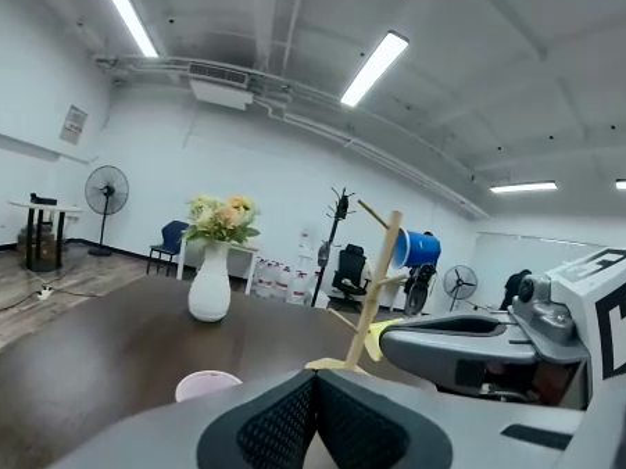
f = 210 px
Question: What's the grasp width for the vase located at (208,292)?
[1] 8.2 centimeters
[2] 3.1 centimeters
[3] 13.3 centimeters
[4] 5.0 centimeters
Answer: 1

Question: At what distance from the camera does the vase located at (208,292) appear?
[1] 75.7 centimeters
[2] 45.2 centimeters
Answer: 2

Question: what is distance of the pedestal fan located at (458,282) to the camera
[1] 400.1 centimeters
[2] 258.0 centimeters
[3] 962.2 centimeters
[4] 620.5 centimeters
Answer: 1

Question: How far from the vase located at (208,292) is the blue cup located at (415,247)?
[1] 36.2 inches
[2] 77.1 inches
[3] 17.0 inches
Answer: 3

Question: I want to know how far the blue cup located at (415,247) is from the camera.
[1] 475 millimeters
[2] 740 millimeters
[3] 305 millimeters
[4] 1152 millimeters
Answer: 3

